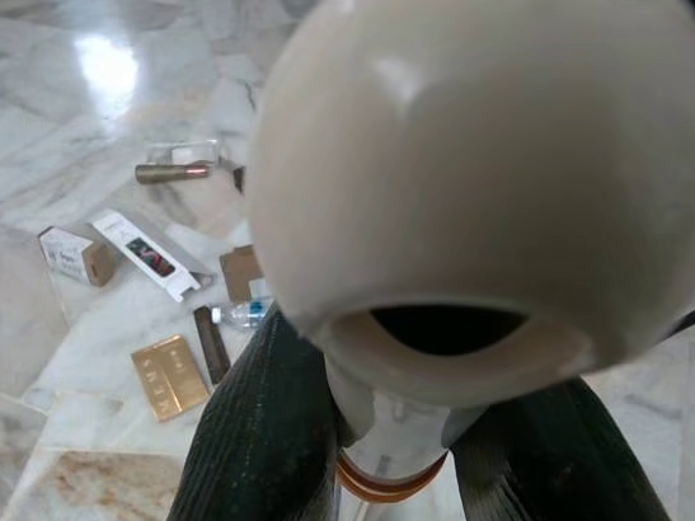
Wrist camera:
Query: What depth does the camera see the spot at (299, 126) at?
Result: 2.7 inches.
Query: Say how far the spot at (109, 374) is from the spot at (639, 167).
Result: 36.4 inches.
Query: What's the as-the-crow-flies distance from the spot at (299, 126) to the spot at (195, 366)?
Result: 33.4 inches.
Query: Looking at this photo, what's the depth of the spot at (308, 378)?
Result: 2.7 inches.
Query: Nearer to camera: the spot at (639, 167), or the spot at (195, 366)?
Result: The spot at (639, 167).
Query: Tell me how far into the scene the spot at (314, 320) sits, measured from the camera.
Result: 2.9 inches.
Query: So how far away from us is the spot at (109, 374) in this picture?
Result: 33.7 inches.
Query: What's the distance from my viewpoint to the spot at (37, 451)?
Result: 30.4 inches.
